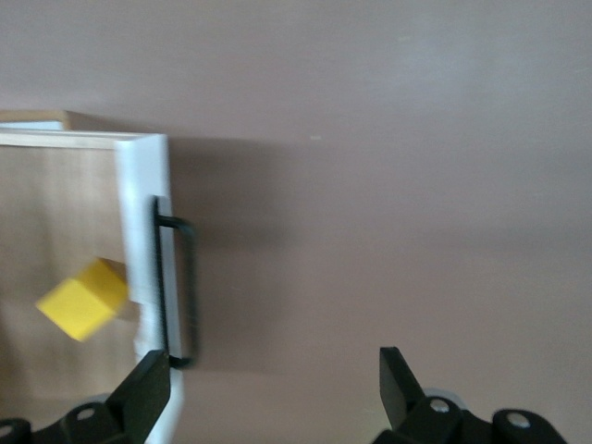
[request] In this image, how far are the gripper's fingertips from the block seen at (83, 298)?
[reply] 26.3cm
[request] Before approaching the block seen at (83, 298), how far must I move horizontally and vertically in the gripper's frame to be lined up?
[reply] left: 19.3cm / down: 3.2cm
